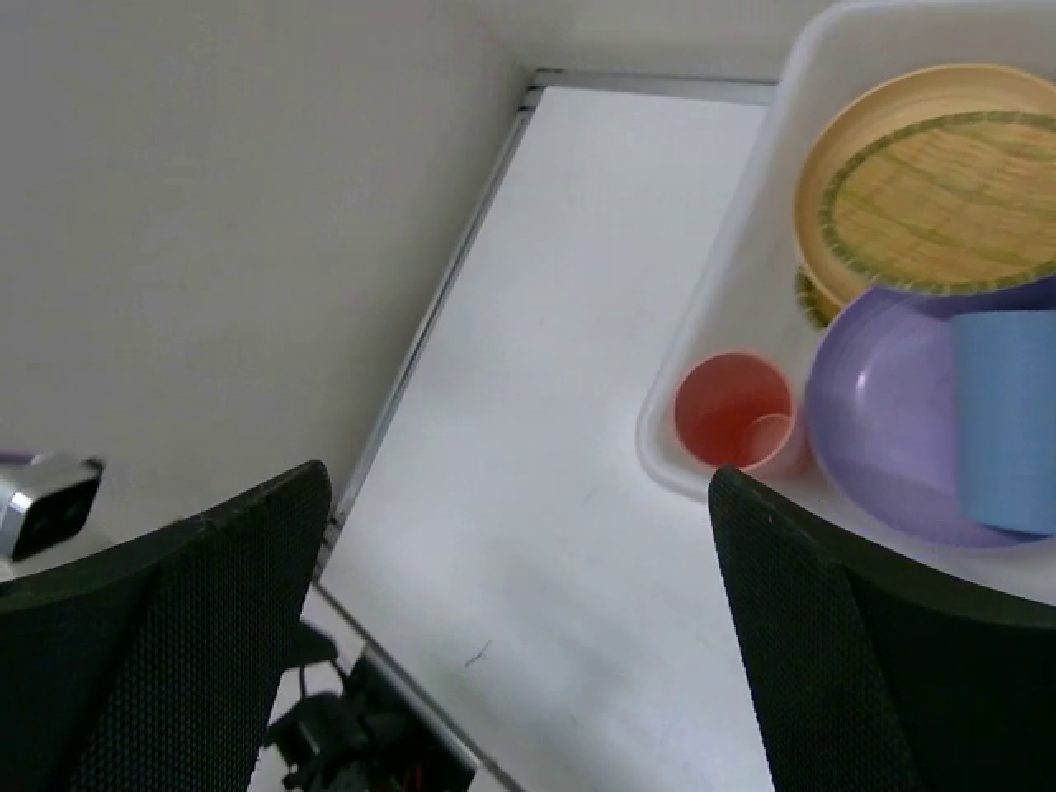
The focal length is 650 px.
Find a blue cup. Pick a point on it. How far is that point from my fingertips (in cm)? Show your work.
Where the fingertips would meet: at (517, 474), depth ~ 14.9 cm
Blue cup: at (1002, 347), depth ~ 38.3 cm
Forward = object depth - fingertip depth = 38.3 - 14.9 = 23.4 cm
Right of the fingertips ~ 28.1 cm
Down from the fingertips ~ -4.5 cm
Total distance = sqrt(forward**2 + right**2 + down**2) = sqrt(23.4**2 + 28.1**2 + (-4.5)**2) = 36.8 cm
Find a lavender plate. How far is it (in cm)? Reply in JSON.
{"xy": [881, 375], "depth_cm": 47.2}
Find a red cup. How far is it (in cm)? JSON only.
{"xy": [738, 416], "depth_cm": 49.9}
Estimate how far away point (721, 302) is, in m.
0.50
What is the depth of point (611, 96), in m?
0.75
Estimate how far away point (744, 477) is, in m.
0.13
